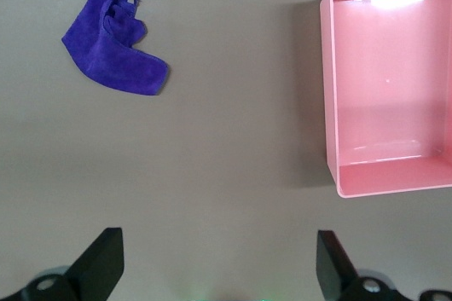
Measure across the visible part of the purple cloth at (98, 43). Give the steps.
True size: about 13.2 cm
Endpoints: (70, 53), (145, 29)
Size in pixels = sqrt((145 - 70)^2 + (53 - 29)^2) = 79 px
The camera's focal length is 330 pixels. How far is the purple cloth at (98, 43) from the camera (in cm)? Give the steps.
Distance from the camera = focal length * true size / size in pixels = 330 * 13.2 / 79 = 55.1 cm
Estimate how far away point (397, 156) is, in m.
0.609
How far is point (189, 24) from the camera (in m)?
0.549
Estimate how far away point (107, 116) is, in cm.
58.6
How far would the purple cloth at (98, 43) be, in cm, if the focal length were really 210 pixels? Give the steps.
Distance from the camera = focal length * true size / size in pixels = 210 * 13.2 / 79 = 35.1 cm
